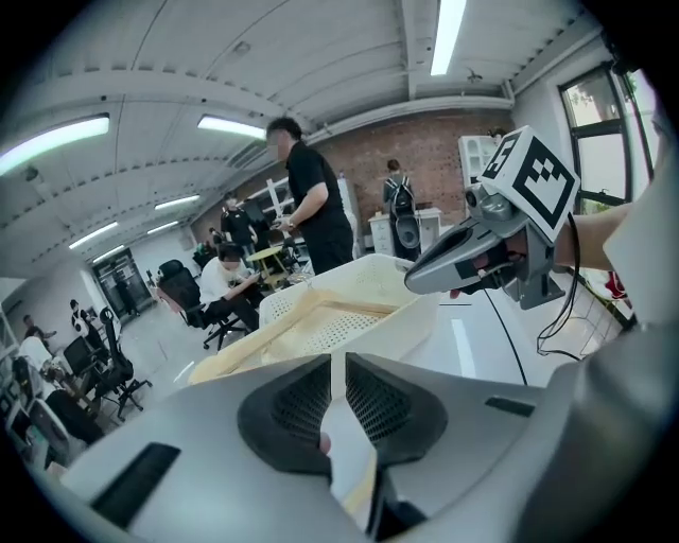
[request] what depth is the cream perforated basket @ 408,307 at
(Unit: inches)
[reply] 9.9 inches
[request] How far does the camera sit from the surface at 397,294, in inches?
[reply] 18.2 inches
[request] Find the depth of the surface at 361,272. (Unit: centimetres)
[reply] 49.6 centimetres
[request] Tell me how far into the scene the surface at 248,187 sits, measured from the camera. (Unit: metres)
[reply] 4.009 metres
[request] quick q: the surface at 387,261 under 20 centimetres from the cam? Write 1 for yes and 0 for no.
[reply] 0
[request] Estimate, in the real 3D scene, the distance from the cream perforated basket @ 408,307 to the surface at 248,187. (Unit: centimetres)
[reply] 530.7 centimetres
